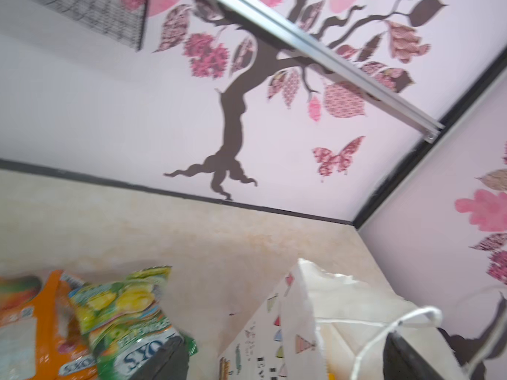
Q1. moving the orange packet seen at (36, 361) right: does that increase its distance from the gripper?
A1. No.

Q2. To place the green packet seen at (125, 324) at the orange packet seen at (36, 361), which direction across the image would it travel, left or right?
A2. Left.

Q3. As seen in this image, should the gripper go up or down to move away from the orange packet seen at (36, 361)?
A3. Up.

